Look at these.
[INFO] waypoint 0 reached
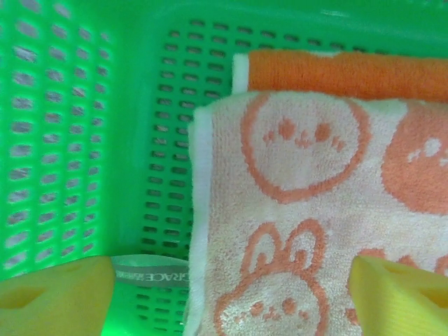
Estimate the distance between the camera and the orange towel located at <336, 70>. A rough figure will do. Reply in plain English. The camera is 5 inches from the orange towel located at <336, 70>.
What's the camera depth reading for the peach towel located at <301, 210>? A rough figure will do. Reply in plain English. Somewhere near 4 inches.
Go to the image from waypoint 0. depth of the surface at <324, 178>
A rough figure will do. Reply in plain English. Around 4 inches.
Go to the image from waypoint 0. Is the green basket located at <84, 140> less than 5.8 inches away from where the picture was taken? Yes
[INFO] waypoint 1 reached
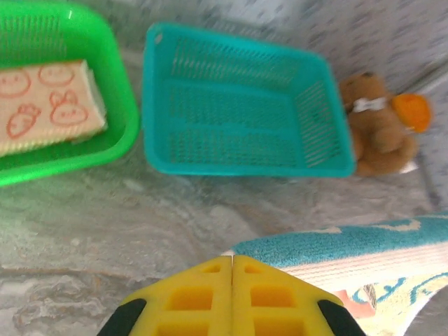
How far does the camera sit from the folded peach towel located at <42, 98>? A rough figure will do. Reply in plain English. It's 16 inches away.
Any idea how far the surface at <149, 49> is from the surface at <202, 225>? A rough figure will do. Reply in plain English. roughly 11 inches
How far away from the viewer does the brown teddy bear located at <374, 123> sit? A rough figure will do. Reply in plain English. 21 inches from the camera.
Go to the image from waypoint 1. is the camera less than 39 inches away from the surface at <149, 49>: Yes
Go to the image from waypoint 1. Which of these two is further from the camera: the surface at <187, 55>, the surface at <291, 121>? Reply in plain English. I'd go with the surface at <291, 121>.
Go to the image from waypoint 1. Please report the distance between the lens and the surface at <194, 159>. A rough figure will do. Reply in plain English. Maybe 19 inches.
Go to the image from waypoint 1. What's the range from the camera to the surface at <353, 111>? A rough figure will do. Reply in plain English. Approximately 23 inches.
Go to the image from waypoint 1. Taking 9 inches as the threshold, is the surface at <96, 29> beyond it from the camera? Yes
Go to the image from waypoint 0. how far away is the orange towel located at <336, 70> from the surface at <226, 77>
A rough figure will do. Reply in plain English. Somewhere around 2 inches.
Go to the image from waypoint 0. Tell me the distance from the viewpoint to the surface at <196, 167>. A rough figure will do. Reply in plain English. 4 inches, roughly.
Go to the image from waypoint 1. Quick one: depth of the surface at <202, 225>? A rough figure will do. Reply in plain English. The camera is 18 inches from the surface at <202, 225>.
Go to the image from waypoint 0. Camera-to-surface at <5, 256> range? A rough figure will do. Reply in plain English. The surface at <5, 256> sits about 3 inches away.
